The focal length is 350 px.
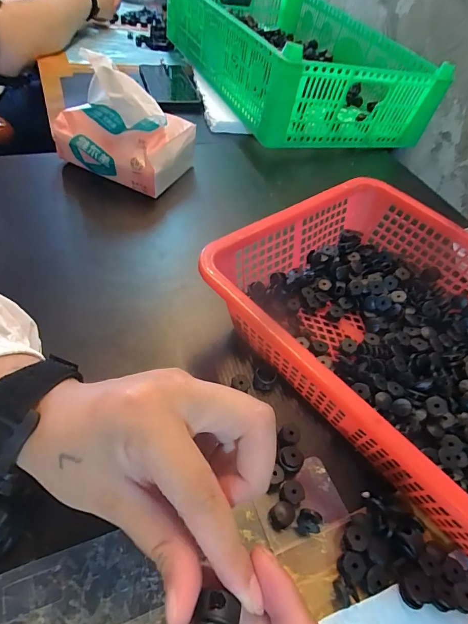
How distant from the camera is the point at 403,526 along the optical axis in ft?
0.682

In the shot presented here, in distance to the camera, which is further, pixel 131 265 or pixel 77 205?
pixel 77 205

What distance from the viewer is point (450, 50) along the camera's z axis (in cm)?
57.1

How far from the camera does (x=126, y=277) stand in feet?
1.066

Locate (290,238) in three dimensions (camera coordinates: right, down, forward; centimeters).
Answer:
(4.8, -6.3, 31.0)

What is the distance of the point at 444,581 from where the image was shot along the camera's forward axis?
192 millimetres

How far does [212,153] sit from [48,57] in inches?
14.55

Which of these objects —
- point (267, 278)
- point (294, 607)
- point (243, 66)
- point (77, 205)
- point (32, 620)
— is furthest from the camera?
point (243, 66)

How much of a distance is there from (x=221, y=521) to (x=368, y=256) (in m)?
0.292

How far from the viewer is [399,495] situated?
0.230 metres

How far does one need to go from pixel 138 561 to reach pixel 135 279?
0.221 metres

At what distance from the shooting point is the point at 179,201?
422 millimetres

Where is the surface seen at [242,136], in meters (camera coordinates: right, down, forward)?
(0.011, -0.260, 0.540)

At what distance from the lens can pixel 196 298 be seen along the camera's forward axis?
32.0cm

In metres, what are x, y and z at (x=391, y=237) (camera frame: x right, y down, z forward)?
(0.154, -0.072, 0.355)

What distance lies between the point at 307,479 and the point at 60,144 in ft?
1.409

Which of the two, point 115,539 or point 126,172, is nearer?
point 115,539

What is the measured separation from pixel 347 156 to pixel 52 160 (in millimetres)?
411

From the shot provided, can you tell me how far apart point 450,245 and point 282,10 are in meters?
0.756

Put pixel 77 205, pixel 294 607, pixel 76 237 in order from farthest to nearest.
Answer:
pixel 77 205 → pixel 76 237 → pixel 294 607

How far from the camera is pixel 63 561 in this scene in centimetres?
18.4

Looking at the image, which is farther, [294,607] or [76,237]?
[76,237]

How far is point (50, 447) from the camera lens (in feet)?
0.501
